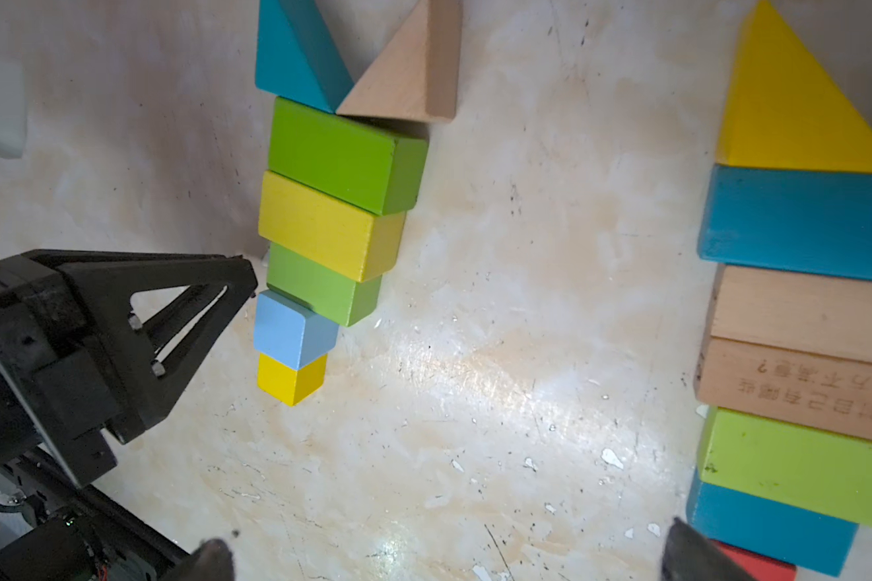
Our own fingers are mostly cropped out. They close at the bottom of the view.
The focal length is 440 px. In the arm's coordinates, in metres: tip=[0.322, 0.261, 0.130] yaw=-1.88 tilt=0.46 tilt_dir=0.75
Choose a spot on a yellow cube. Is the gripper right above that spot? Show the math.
Yellow cube: pixel (286, 383)
Going straight down, the gripper lands at: (557, 368)
Error right in the image ≈ -0.131 m
Error up in the image ≈ -0.018 m
Image right, in the arm's axes = (cos(yaw), sin(yaw)) = (cos(-1.88), sin(-1.88)) = (-0.304, -0.953)
Image up, in the arm's axes = (-sin(yaw), cos(yaw)) = (0.953, -0.304)
Move = error right × image right + error up × image up = -0.131 × (-0.304, -0.953) + (-0.018) × (0.953, -0.304) = (0.023, 0.130) m
Goal = tip + move = (0.322, 0.261) + (0.023, 0.130) = (0.345, 0.391) m
Length of the move = √(0.023² + 0.130²) = 0.132 m
Lined up (within 0.02 m)? 0.132 ≥ 0.02, so no
